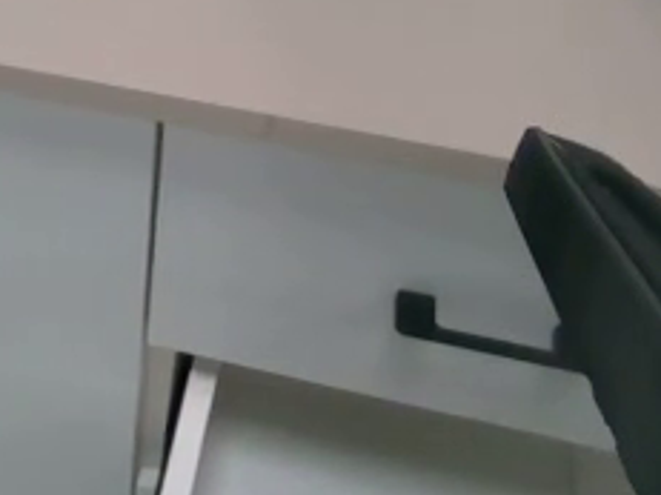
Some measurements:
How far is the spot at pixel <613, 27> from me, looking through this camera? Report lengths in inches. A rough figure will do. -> About 18 in.
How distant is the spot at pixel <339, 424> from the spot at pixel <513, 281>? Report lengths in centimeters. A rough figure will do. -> Looks like 32 cm.
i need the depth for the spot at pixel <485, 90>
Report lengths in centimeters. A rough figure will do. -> The depth is 40 cm.
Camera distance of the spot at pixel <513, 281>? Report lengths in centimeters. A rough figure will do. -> 47 cm.
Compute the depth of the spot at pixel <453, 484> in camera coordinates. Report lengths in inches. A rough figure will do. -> Approximately 30 in.
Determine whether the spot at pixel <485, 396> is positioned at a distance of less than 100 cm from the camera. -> yes
